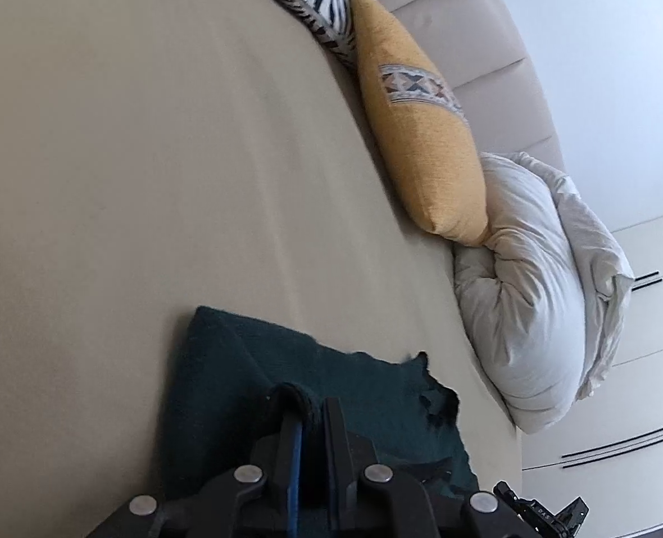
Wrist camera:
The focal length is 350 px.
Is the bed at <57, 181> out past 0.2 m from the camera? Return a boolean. false
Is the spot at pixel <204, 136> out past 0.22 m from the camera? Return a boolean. false
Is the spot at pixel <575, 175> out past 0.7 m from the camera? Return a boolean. true
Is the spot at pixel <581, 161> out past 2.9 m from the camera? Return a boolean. false
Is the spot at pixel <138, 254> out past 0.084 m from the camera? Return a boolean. true
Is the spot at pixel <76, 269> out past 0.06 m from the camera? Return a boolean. true
